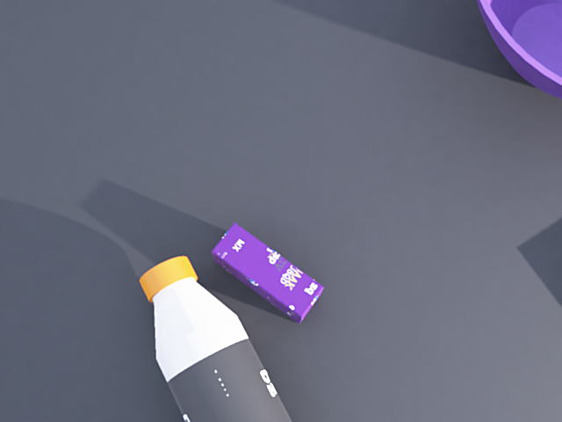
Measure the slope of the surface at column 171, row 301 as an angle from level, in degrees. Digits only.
25
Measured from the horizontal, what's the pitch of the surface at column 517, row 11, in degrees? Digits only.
50
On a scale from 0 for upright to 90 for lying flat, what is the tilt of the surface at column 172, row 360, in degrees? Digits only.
51
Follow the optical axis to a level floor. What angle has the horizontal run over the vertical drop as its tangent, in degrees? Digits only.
18
